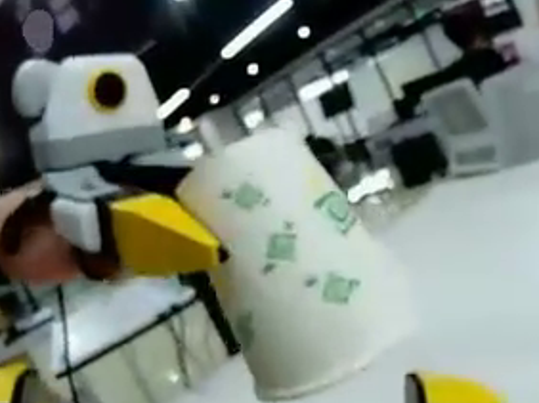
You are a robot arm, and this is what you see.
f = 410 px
Operator: Exceeds 3cm in width: the cup near <301, 266>?
Robot: Yes.
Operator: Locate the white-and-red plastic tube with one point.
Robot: Not in view.
